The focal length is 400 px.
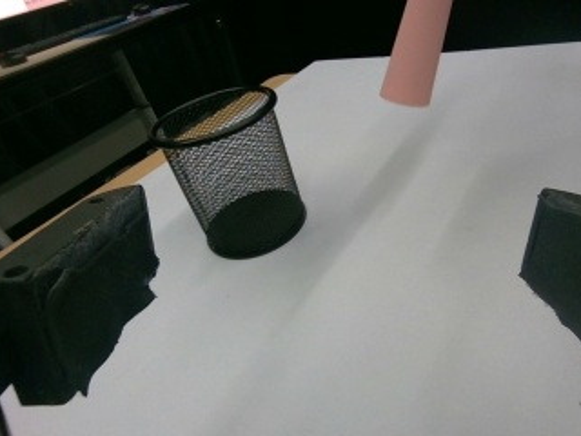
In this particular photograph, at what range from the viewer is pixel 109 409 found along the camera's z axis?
22.3 cm

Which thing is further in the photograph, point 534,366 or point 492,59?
point 492,59

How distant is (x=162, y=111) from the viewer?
1.872 metres

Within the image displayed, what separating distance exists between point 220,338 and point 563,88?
398 mm

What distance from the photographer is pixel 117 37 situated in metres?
1.193

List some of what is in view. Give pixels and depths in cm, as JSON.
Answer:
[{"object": "pink handle", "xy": [416, 55], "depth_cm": 21.9}, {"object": "cup", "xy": [235, 173], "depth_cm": 25.9}]

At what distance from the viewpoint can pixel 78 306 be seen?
0.069 meters

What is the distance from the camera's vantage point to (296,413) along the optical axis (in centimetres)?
19.0

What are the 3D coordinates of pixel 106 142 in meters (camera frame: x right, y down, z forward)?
(-0.795, -0.327, 1.744)

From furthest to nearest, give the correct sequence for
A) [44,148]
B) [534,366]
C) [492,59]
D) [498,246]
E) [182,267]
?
[44,148] > [492,59] > [182,267] > [498,246] > [534,366]

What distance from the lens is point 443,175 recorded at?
31.4cm

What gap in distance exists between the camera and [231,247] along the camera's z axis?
0.296m

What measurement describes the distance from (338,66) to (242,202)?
0.443 meters

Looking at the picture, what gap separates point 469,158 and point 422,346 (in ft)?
0.617

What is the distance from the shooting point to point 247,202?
0.897 ft

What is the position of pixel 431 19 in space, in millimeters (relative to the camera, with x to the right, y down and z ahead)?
(77, -109, 211)

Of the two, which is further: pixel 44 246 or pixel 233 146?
pixel 233 146

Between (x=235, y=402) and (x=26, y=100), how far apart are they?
1750 mm
